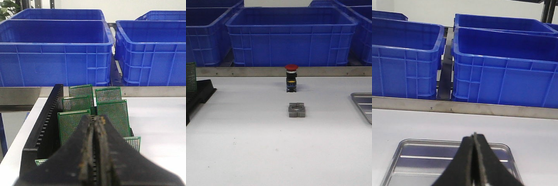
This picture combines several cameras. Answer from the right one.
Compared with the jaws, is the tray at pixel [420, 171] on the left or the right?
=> left
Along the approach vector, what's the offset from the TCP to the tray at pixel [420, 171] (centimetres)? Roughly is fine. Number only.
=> 20
